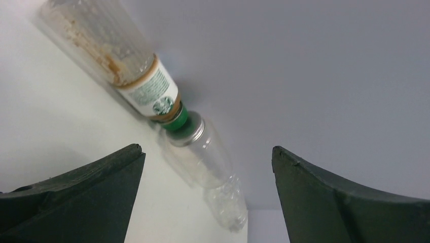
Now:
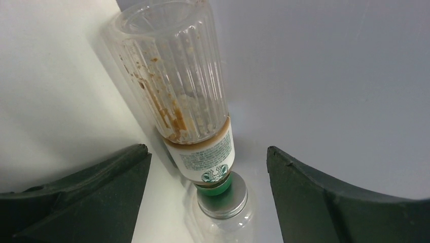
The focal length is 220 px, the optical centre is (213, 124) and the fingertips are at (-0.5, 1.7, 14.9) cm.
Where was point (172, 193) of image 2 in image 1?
[143, 134]
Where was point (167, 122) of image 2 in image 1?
[106, 68]
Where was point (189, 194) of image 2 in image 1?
[161, 135]
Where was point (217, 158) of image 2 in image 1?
[156, 91]
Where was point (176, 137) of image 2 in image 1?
[117, 79]
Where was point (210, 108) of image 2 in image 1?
[131, 50]
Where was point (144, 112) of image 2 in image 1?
[92, 68]
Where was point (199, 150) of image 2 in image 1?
[139, 86]
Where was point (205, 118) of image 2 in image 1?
[131, 59]
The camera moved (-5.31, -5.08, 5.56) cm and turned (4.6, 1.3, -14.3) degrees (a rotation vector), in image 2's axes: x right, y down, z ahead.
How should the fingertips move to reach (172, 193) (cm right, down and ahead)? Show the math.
Match in image 1: (143, 134)
Lens distortion: small
Corrected for the turn = (143, 134) rotated by (-4.6, -1.3, 14.3) degrees = (135, 133)
Parallax in y = 133 - 193 = -60 px
Pixels from centre = 133 - 124 = 9 px
Depth = (focal length * move down - pixels from centre * move ahead) / parallax = (220 * (-5.08) - 9 * 5.56) / (-60) = (-1117.6 - 50.04) / (-60) = -1167.64 / (-60) = 19.5 cm
Right of the camera = (x - centre x) * depth / focal length = (172 - 213) * 19.5 / 220 = -3.6 cm
Down from the camera = (y - centre y) * depth / focal length = (193 - 124) * 19.5 / 220 = 6.1 cm
Offset = (right, down, depth) - fingertips = (-3.6, 6.1, 19.5) - (-0.5, 1.7, 14.9) = (-3.1, 4.4, 4.6) cm
Between the fingers? no
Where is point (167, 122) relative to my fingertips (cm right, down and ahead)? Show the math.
Match in image 1: (106, 68)
Lens distortion: small
Corrected for the turn = (106, 68) rotated by (-4.6, -1.3, 14.3) degrees = (117, 61)
Parallax in y = 61 - 122 = -61 px
Pixels from centre = 61 - 124 = -63 px
Depth = (focal length * move down - pixels from centre * move ahead) / parallax = (220 * (-5.08) - (-63) * 5.56) / (-61) = (-1117.6 - (-350.28)) / (-61) = -767.32 / (-61) = 12.6 cm
Right of the camera = (x - centre x) * depth / focal length = (167 - 213) * 12.6 / 220 = -2.6 cm
Down from the camera = (y - centre y) * depth / focal length = (122 - 124) * 12.6 / 220 = -0.1 cm
Offset = (right, down, depth) - fingertips = (-2.6, -0.1, 12.6) - (-0.5, 1.7, 14.9) = (-2.1, -1.8, -2.3) cm
Between the fingers? no
